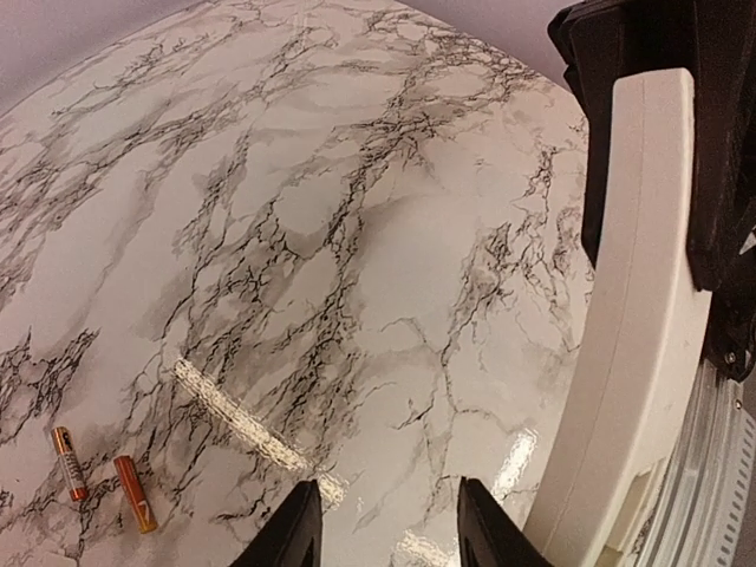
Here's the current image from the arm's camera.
Please say if the battery at (x=62, y=437) is on the left or right of the tool. Answer in JSON.

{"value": "left"}

The battery at (x=62, y=437): still ahead of the fingertips after they advance 10 centimetres in the direction they face? Answer in JSON.

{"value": false}

